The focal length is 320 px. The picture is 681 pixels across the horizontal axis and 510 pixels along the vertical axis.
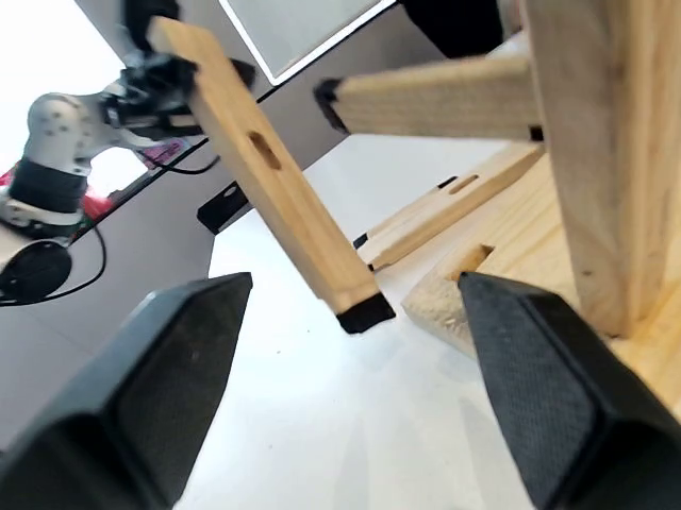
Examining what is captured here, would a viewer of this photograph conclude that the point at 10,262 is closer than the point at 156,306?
No

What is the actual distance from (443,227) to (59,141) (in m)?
0.37

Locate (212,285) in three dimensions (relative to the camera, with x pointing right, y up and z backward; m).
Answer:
(-0.032, -0.003, -0.079)

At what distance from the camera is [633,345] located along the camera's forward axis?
12.7 centimetres

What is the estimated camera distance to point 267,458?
21.7 centimetres

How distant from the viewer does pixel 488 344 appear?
0.269 feet

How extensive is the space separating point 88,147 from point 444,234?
1.156 feet

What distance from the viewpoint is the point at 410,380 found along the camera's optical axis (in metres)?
0.20

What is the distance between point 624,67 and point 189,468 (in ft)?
0.41

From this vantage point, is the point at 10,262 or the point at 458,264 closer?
the point at 458,264

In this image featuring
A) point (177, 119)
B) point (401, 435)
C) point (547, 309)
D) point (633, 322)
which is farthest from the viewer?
point (177, 119)

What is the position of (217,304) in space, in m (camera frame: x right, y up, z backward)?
(-0.031, -0.008, -0.078)

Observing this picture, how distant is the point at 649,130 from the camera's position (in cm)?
7.6

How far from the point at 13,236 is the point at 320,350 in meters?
0.34

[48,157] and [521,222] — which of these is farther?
[48,157]

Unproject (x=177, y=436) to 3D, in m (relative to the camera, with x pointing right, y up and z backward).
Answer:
(-0.032, -0.032, -0.062)

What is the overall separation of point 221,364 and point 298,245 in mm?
110

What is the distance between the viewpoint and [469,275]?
94 mm

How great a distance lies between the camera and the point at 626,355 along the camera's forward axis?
0.413ft

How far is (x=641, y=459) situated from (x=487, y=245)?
0.598ft

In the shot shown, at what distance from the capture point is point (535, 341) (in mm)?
62

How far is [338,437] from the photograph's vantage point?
0.654ft

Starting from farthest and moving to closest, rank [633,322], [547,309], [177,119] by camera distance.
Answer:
[177,119]
[633,322]
[547,309]
